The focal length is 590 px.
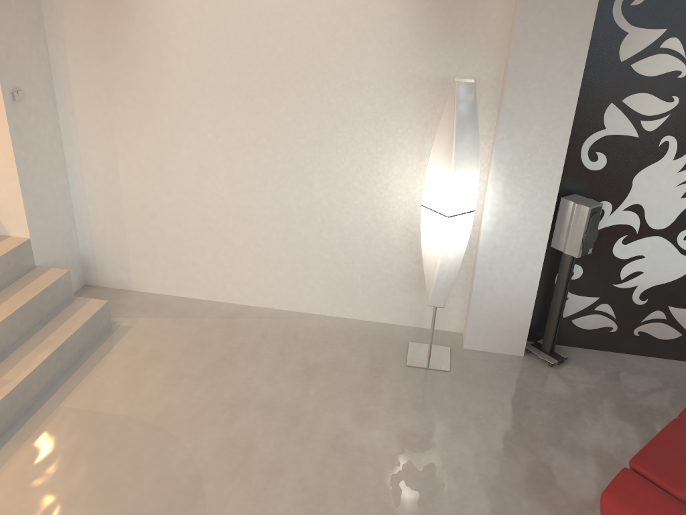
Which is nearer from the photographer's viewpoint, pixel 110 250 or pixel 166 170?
pixel 166 170

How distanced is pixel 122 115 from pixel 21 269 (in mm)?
1202

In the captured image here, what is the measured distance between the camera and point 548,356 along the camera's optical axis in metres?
3.94

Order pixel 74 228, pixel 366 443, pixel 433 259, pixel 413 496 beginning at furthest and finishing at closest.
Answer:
pixel 74 228 → pixel 433 259 → pixel 366 443 → pixel 413 496

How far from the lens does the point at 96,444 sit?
308 cm

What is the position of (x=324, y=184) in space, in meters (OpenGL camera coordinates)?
(-0.12, 0.49, -3.94)

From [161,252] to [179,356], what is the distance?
92 centimetres

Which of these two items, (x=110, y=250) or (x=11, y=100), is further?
(x=110, y=250)

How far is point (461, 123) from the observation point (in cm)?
320

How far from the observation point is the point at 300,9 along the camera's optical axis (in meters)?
3.51

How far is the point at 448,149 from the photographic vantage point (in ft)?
10.7

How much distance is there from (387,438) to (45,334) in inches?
84.7

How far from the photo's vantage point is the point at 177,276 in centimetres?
443

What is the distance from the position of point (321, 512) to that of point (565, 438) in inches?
57.1

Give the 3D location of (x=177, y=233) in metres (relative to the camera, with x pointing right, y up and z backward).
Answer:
(-1.20, 0.18, -4.28)

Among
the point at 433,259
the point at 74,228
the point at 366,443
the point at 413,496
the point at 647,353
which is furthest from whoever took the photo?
the point at 74,228

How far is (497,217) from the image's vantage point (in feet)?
11.9

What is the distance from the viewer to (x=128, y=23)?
371cm

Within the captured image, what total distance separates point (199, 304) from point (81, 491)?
1.78 metres

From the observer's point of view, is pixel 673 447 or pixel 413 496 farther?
pixel 413 496

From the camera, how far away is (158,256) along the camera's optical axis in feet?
14.4

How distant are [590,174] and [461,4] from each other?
1.28 m

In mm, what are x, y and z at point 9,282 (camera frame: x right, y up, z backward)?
(-2110, -159, -3754)
